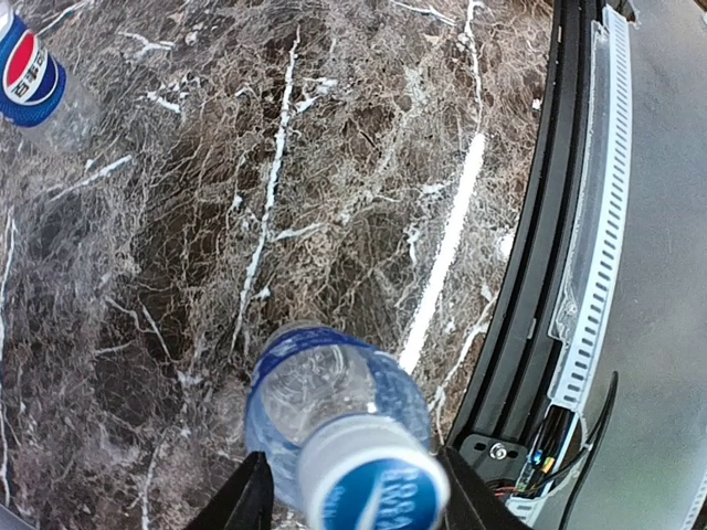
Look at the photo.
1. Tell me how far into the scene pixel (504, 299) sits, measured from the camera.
around 28.9 centimetres
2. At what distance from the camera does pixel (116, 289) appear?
around 25.4 centimetres
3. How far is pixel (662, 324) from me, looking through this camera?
around 31.0 centimetres
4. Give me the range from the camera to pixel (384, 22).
around 30.4 centimetres
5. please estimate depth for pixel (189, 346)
around 25.8 centimetres
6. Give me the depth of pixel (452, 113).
around 30.1 centimetres
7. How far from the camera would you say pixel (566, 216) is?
around 30.5 centimetres
